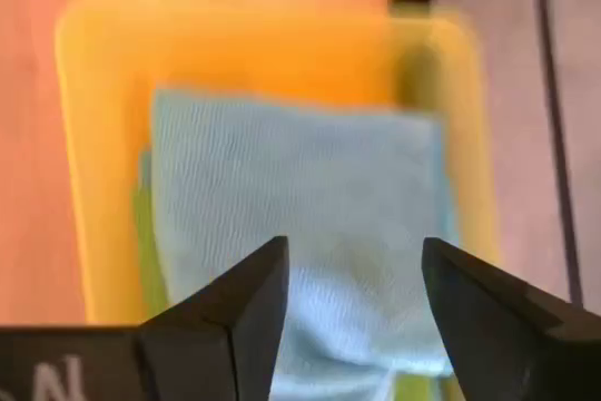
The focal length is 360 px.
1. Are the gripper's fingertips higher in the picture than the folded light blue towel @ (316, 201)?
no
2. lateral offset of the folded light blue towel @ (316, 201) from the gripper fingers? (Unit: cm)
left by 1.0 centimeters
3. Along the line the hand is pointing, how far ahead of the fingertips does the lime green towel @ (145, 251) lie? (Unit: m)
0.071 meters
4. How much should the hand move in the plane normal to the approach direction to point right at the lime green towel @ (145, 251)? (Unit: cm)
left by 10.0 centimeters; down by 3.4 centimeters
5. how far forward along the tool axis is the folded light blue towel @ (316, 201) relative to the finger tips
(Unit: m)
0.052 meters
